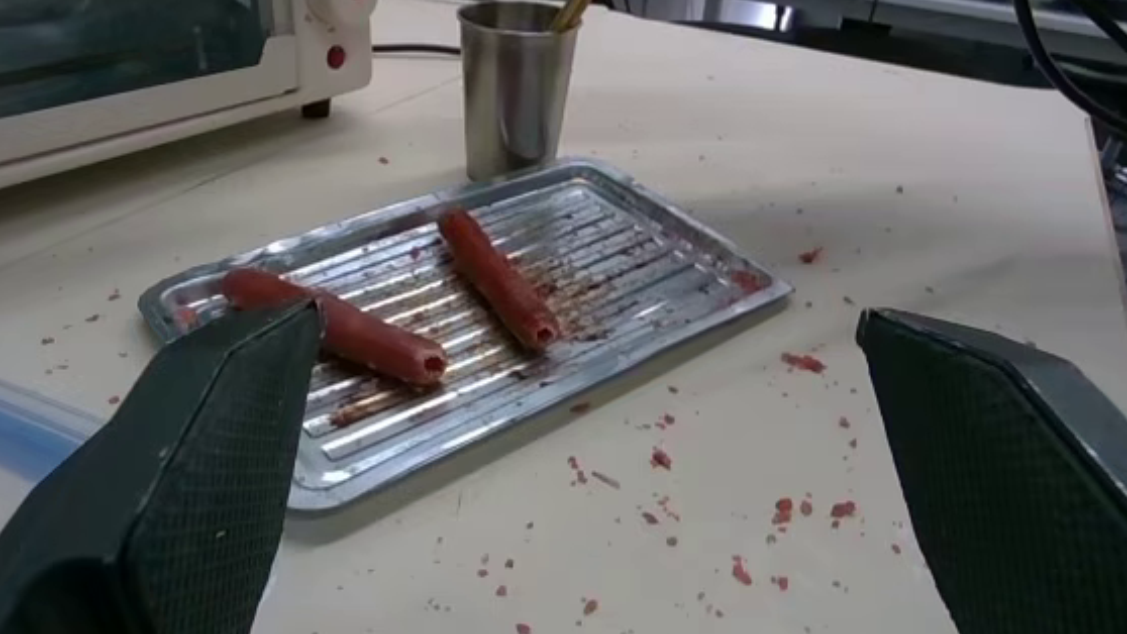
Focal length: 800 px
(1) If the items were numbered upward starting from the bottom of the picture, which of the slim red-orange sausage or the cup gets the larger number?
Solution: the cup
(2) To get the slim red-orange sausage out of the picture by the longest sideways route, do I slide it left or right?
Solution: right
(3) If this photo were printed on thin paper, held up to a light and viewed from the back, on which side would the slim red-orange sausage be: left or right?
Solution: right
